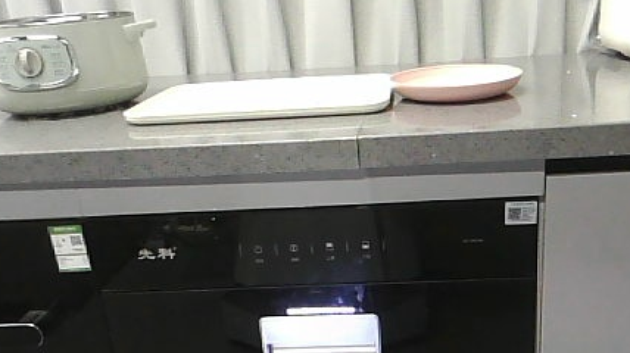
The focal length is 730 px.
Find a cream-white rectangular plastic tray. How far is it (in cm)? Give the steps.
Pixel: (262, 103)
Opposite edges: (135, 105), (391, 92)
Apparent span = sqrt((391 - 135)^2 + (105 - 92)^2) = 256 px
Physical span: about 37.8 cm
Depth = focal length * physical span / apparent span = 730 * 37.8 / 256 = 107.8 cm
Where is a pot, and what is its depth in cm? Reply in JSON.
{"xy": [49, 63], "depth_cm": 105.0}
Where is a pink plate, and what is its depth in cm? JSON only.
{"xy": [405, 84], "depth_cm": 112.3}
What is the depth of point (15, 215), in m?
0.95
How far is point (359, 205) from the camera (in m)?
0.92
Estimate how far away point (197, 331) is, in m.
1.01
